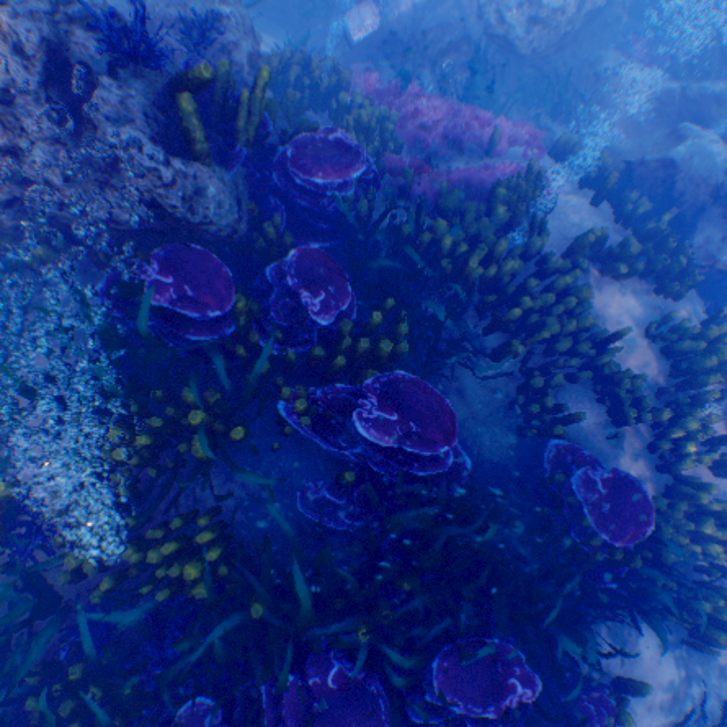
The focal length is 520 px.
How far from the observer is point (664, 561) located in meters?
6.36

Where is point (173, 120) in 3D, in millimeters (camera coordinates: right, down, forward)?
(-1810, -2293, 5293)

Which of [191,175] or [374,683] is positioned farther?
[191,175]

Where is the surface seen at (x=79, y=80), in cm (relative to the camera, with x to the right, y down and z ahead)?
(-244, -240, 480)

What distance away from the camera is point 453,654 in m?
4.62

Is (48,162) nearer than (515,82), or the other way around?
(48,162)

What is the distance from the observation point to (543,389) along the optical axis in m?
6.69

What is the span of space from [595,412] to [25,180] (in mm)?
7205

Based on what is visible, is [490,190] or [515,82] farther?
[515,82]

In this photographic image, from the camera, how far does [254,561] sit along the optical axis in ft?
16.8

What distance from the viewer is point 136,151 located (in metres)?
4.68

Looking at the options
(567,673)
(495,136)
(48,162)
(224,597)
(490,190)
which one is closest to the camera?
(224,597)

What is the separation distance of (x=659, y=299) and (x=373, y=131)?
524 centimetres

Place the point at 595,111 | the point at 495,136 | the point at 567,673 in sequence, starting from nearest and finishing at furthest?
the point at 567,673 → the point at 495,136 → the point at 595,111

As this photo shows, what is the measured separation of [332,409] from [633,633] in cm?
521

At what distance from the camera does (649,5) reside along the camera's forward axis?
13472 mm

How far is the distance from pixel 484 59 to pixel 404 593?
11151mm

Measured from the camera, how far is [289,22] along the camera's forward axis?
13381 mm

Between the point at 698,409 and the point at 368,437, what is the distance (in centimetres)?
546

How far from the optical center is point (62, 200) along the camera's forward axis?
5.33 meters

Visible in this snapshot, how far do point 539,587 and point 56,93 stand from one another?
6.52 m

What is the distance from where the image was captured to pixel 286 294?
18.2 ft

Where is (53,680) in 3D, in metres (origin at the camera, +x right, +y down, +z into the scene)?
(-3.01, 3.09, 4.84)
